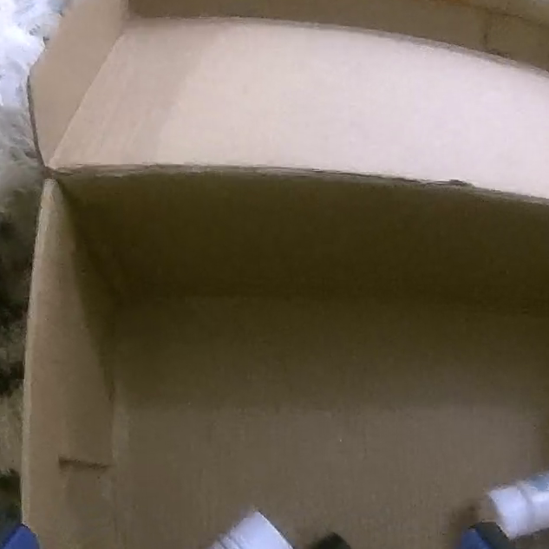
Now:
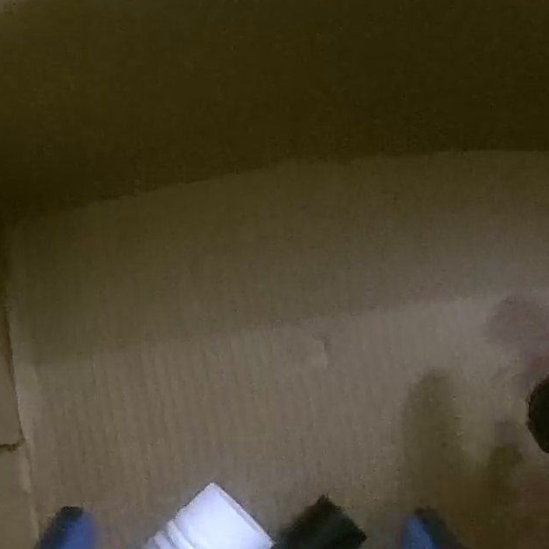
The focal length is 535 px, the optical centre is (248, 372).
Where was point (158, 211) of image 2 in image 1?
[242, 311]
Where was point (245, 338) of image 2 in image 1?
[292, 415]
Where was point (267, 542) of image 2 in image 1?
out of view
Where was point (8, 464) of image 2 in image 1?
[98, 480]
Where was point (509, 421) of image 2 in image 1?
[465, 497]
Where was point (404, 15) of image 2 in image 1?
[450, 230]
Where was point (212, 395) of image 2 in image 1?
[264, 451]
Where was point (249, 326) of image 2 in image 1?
[296, 407]
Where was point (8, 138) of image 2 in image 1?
[166, 248]
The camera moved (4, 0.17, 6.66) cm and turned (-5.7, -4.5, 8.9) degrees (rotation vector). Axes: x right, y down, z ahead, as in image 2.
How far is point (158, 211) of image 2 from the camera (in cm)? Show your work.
Match in image 1: (242, 311)
Lens distortion: too large to triangulate
Depth ≈ 17.2 cm
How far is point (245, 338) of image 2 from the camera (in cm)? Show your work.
Match in image 1: (292, 415)
Lens distortion: small
With the camera's turn undone = (292, 415) rotated by (5.7, 4.5, -8.9) degrees = (336, 351)
Disparity in x = 336 − 245 = 91 px
Pixels from centre = 336 − 248 = 88 px
Depth = (focal length × move right − pixels from centre × move ahead) ÷ disparity = (535 × 4 − 88 × 6.66) ÷ 91 = (2140 − 586.08) ÷ 91 = 1553.92 ÷ 91 = 17.1 cm
